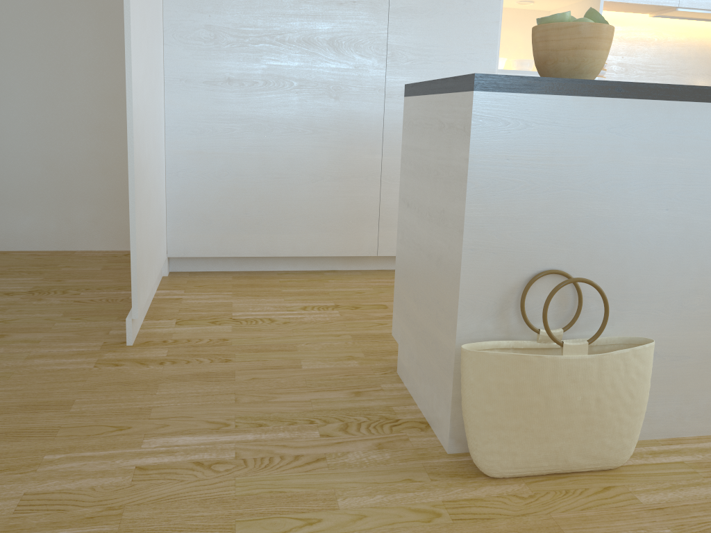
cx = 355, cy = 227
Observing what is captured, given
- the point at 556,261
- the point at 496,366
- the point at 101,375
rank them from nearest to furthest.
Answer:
the point at 496,366 < the point at 556,261 < the point at 101,375

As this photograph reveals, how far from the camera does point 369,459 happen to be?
154 cm

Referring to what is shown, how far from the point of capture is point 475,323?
1.52m

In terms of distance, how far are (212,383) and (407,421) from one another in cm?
63

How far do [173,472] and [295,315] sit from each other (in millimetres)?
1194

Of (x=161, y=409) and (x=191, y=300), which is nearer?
(x=161, y=409)

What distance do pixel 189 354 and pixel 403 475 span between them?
985 millimetres

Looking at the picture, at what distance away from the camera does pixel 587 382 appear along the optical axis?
1441 mm

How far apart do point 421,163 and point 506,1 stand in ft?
7.41

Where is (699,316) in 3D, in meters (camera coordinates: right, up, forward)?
(0.92, -0.24, 1.64)

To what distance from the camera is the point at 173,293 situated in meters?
2.85

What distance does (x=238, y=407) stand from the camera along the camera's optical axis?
5.84 ft

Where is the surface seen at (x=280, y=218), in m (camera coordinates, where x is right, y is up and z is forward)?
(-0.39, 0.05, 3.20)

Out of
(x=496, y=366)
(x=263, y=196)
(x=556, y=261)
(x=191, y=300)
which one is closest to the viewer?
(x=496, y=366)

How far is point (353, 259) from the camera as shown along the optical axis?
11.2 ft

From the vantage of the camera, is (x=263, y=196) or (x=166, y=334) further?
(x=263, y=196)

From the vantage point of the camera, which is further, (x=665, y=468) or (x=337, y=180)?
(x=337, y=180)

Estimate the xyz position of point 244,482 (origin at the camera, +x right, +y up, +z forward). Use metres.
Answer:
(-0.26, -0.59, 1.42)

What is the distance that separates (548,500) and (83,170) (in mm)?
3085

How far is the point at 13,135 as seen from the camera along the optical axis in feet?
11.3

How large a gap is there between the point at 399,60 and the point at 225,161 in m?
1.03

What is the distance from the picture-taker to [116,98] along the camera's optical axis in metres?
3.50

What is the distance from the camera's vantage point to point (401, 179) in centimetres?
202
